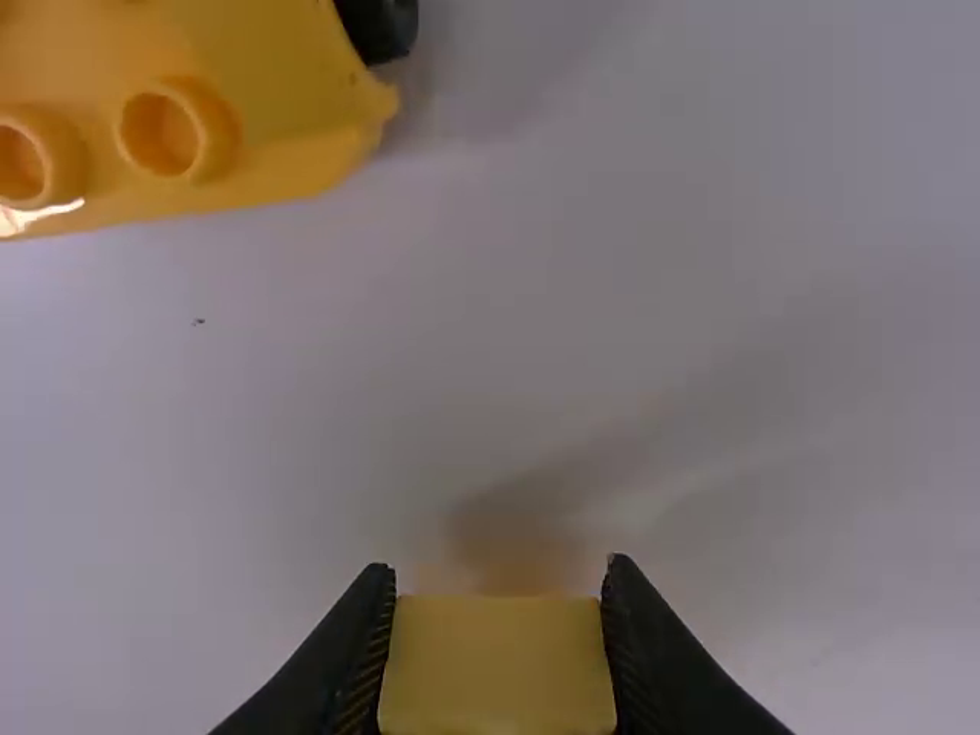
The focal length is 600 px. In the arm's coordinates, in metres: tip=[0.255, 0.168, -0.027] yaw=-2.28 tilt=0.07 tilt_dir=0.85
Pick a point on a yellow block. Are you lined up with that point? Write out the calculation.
Yellow block: at (478, 665)
Going straight down, the gripper lands at: (496, 594)
Offset right in the picture ≈ -0.002 m
Offset up in the picture ≈ 0.001 m
Picture right, in the arm's axes = (cos(yaw), sin(yaw)) = (cos(-2.28), sin(-2.28)) = (-0.651, -0.759)
Picture up, in the arm's axes = (-sin(yaw), cos(yaw)) = (0.759, -0.651)
Move = offset right * picture right + offset up * picture up = -0.002 * (-0.651, -0.759) + 0.001 * (0.759, -0.651) = (0.002, 0.001) m
Target = tip + move = (0.255, 0.168) + (0.002, 0.001) = (0.257, 0.169) m
Distance to move = sqrt(0.002^2 + 0.001^2) = 0.002 m
Lined up (within 0.02 m)? 0.002 < 0.02, so yes
